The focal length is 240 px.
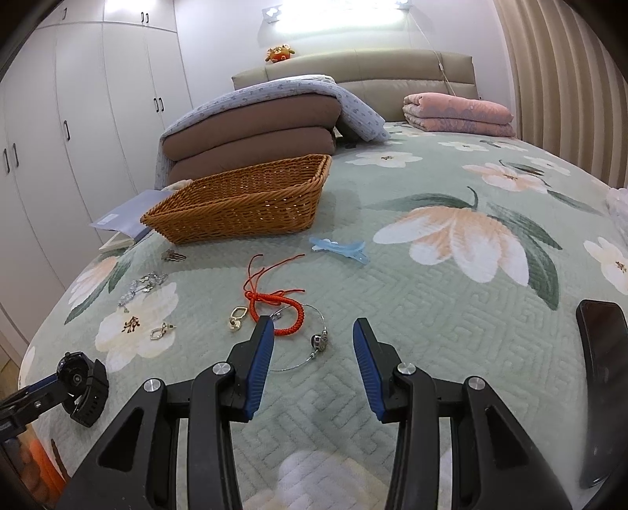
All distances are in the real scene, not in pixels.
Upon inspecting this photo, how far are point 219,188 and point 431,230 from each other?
38.1cm

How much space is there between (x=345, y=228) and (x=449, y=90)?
5.990 feet

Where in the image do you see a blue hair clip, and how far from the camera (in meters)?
(339, 247), 0.249 meters

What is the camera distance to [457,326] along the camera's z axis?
0.472 ft

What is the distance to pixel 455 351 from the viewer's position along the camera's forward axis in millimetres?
129

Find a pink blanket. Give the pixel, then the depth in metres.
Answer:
(459, 112), 0.899 metres

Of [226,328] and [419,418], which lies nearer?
[419,418]

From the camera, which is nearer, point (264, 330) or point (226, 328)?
point (264, 330)

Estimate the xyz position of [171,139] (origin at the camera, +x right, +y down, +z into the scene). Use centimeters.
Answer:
(-49.6, -42.5, 66.0)

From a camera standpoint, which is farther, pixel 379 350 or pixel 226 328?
pixel 226 328

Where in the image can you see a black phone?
(602,377)

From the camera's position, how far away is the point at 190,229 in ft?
1.001

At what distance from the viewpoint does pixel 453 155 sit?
1.759ft

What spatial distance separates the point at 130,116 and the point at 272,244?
5.475 ft

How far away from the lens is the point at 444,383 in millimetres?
70

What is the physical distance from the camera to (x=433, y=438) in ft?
0.145

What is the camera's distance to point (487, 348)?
12.2cm

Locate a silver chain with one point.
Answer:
[143, 286]

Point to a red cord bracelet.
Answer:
(274, 302)

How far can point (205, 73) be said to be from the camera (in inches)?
58.37

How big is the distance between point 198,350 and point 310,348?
0.299ft

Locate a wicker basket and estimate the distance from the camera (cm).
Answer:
(243, 204), 25.4 cm

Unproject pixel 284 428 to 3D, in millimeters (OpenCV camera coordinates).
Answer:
(-16, 95, 113)
